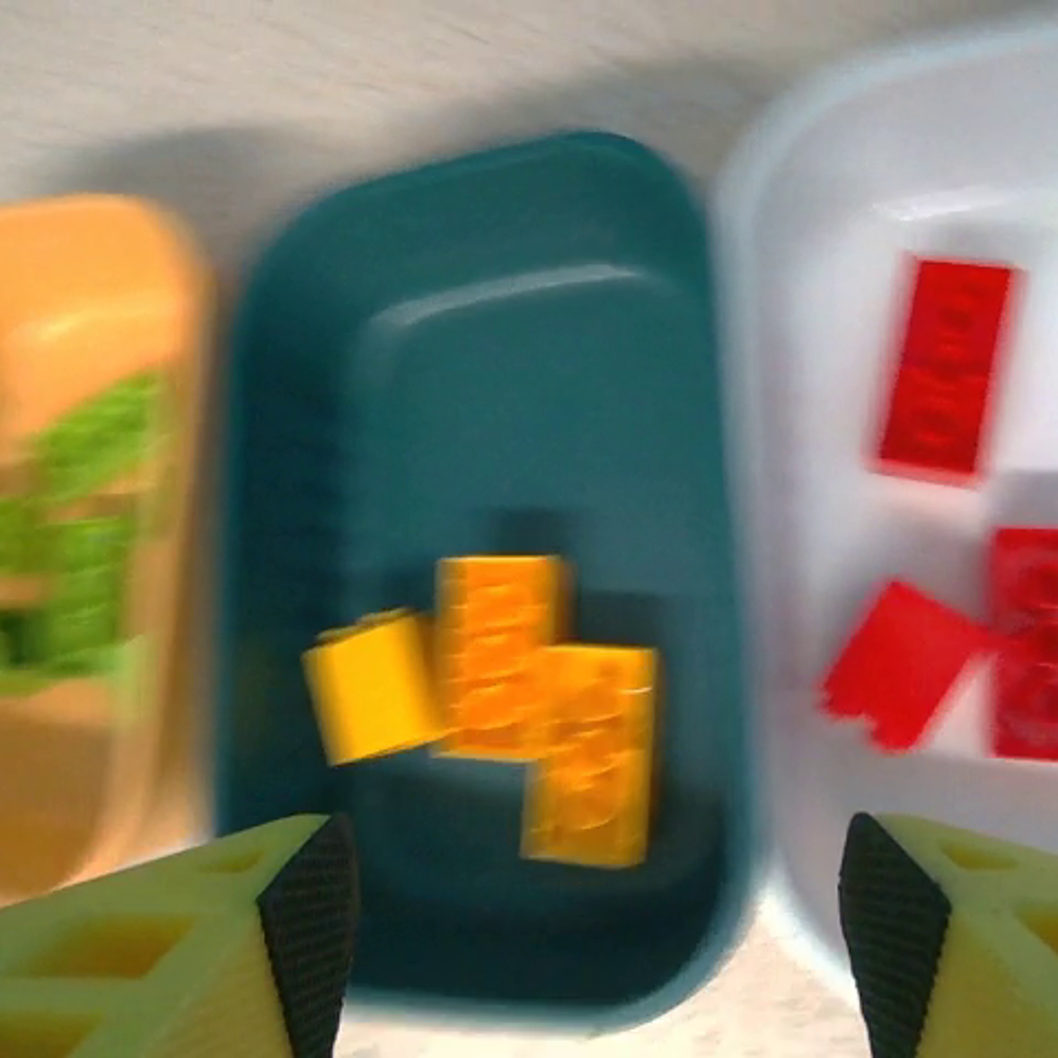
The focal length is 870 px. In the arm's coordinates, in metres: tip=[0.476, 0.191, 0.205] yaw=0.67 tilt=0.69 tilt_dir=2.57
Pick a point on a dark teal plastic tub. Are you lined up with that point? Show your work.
Dark teal plastic tub: pixel (470, 311)
Spot straight below the gripper: (732, 771)
Offset right in the image ~ -0.096 m
Offset up in the image ~ 0.162 m
Image right, in the arm's axes = (cos(yaw), sin(yaw)) = (cos(0.67), sin(0.67)) = (0.784, 0.621)
Image up, in the arm's axes = (-sin(yaw), cos(yaw)) = (-0.621, 0.784)
Move = offset right * image right + offset up * image up = -0.096 * (0.784, 0.621) + 0.162 * (-0.621, 0.784) = (-0.176, 0.067) m
Target = tip + move = (0.476, 0.191) + (-0.176, 0.067) = (0.300, 0.258) m
Distance to move = sqrt((-0.176)**2 + 0.067**2) = 0.188 m
Lined up (within 0.02 m)? 0.188 >= 0.02, so no
